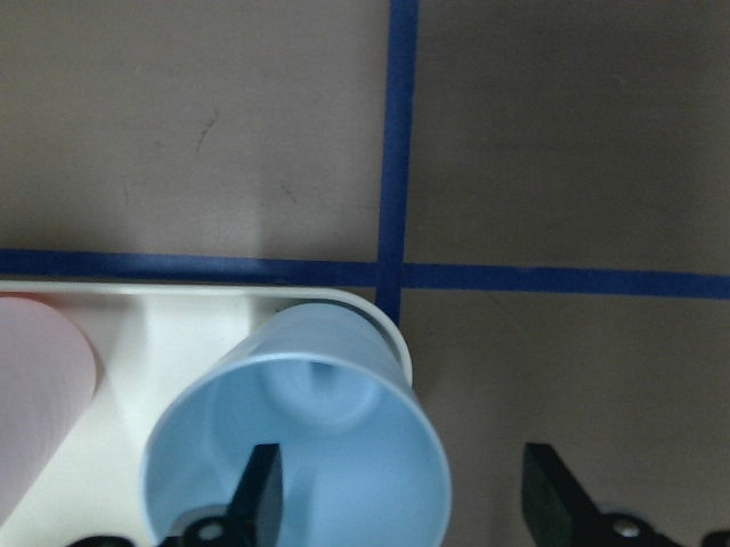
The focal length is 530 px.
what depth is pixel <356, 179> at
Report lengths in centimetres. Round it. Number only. 20
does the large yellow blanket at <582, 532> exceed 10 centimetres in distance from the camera Large yellow blanket not visible.
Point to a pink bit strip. Not in this picture.
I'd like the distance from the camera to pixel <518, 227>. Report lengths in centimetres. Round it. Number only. 20
